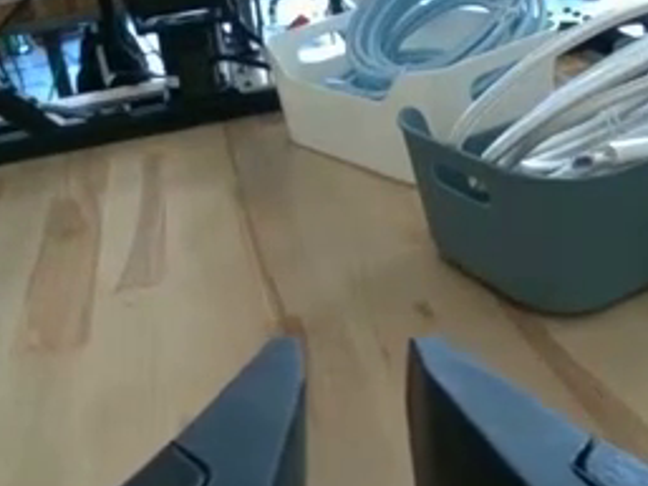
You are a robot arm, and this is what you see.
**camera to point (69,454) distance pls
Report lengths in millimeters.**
349

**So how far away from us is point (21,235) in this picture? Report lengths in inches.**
22

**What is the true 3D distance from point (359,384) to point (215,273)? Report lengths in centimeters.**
14

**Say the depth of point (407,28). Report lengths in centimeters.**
64

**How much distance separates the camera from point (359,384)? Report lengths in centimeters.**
37

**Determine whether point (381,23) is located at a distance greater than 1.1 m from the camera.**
No

